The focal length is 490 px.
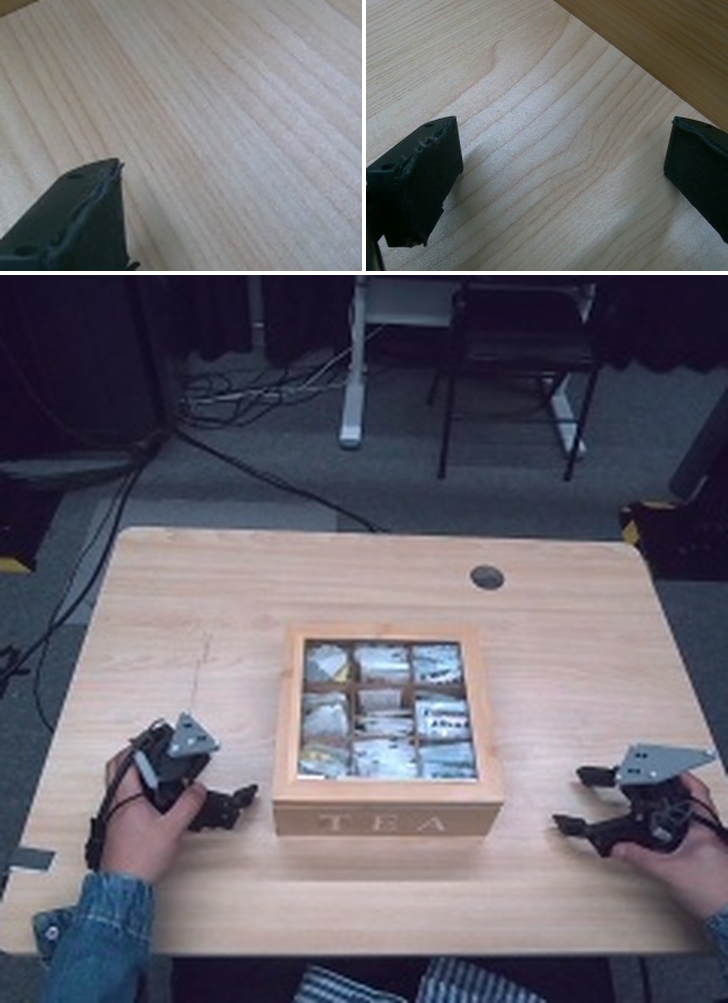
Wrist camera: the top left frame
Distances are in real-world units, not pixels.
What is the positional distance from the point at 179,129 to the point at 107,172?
0.039m

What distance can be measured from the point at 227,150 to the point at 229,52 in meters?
0.031

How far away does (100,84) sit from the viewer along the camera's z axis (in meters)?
0.132

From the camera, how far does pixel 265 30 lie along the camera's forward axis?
137 millimetres

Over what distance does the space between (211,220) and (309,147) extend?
0.029 m

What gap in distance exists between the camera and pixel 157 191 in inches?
4.47

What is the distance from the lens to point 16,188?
118mm

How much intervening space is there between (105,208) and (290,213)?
0.147 ft

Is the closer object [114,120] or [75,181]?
[75,181]

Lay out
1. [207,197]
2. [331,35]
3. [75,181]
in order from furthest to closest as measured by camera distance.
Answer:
[331,35] > [207,197] > [75,181]

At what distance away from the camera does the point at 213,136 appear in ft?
0.392

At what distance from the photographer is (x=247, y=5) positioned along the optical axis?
0.467 feet

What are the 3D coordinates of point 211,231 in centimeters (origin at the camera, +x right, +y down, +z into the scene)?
(0.7, 2.1, 10.6)

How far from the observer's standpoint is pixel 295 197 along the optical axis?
108 millimetres

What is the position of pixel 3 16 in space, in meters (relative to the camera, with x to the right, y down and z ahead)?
(-0.050, -0.034, 0.149)

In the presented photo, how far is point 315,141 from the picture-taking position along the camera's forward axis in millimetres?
116

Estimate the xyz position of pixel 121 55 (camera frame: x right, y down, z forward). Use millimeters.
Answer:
(-16, -22, 137)

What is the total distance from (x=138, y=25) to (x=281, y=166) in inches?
2.34

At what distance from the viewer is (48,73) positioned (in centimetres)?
13.6

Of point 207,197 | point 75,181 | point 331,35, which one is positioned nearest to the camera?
point 75,181

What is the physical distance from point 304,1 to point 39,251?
109 mm

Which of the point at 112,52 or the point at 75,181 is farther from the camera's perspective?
the point at 112,52
